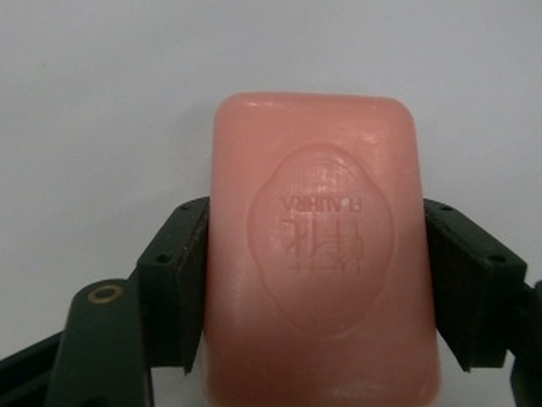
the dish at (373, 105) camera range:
Not in view.
